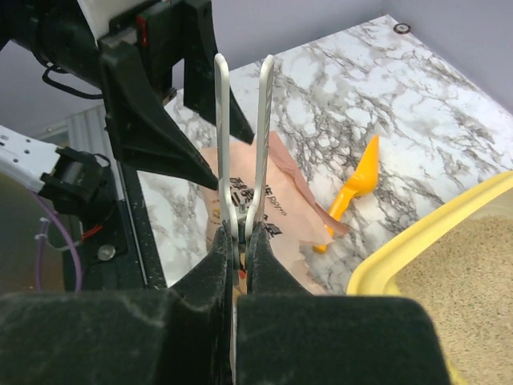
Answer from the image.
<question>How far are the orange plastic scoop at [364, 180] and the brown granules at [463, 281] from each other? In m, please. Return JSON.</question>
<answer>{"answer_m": 0.20}</answer>
